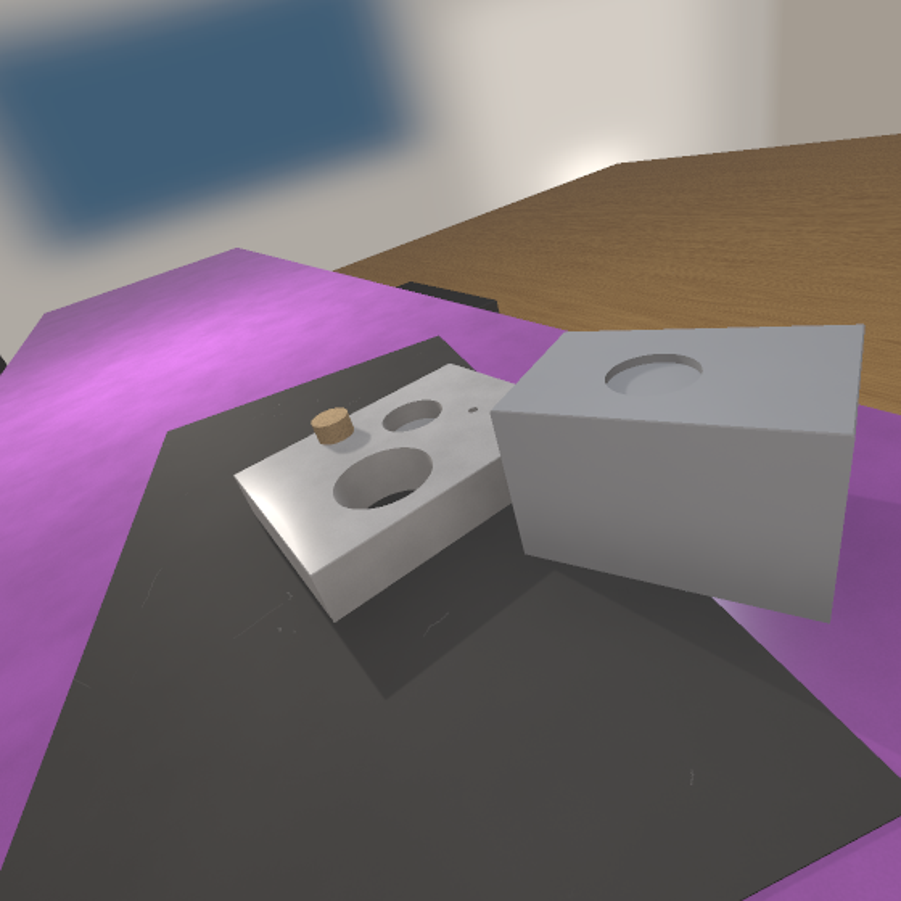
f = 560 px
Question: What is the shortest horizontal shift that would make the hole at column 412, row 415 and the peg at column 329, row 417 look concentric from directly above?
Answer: approx. 4.8 cm

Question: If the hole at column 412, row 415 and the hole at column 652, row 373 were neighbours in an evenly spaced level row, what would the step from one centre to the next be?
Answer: approx. 15.7 cm

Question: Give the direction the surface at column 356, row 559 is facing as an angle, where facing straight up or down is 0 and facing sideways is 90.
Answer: approx. 89 degrees

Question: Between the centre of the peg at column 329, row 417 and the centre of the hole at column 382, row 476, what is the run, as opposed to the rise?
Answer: approx. 7.0 cm

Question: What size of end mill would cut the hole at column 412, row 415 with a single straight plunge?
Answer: approx. 3.8 cm

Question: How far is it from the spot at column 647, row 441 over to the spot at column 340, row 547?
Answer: approx. 13.7 cm

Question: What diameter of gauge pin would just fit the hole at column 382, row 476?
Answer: approx. 5.4 cm

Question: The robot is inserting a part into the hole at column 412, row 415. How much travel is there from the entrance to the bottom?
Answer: approx. 1.3 cm

